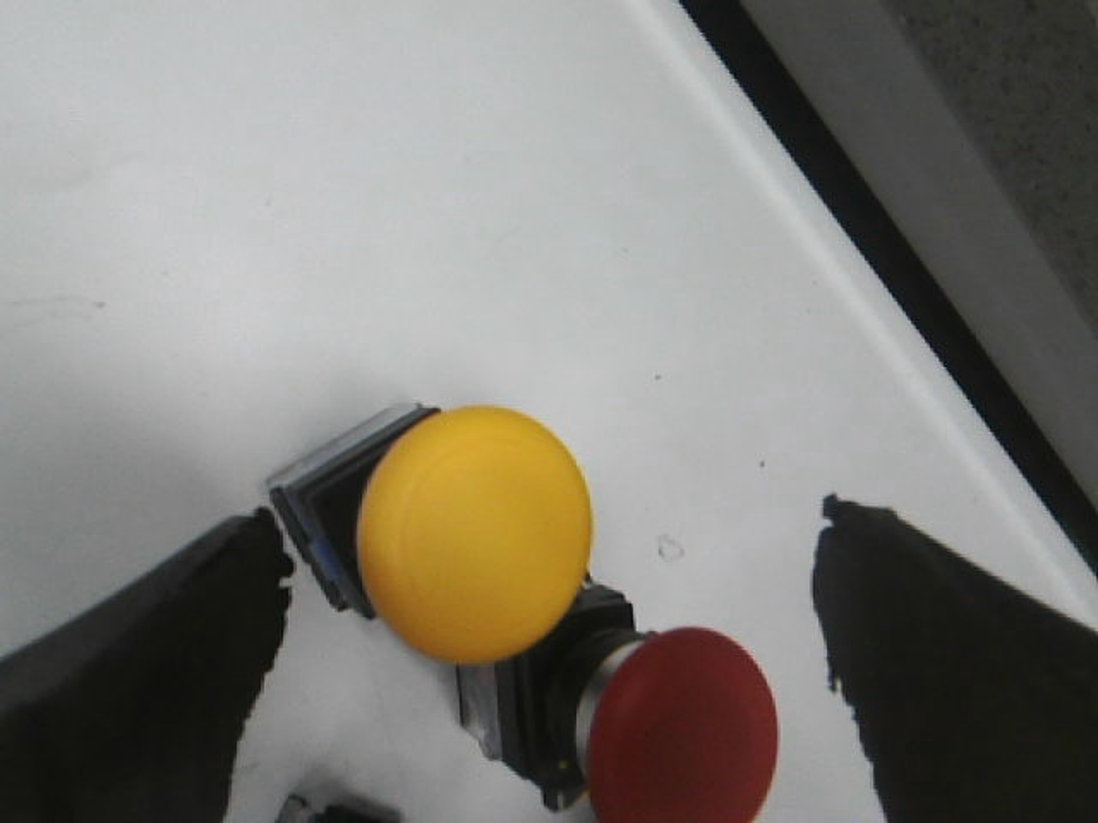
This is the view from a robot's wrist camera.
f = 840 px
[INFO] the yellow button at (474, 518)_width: 3.7cm
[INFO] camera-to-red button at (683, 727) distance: 14.4cm
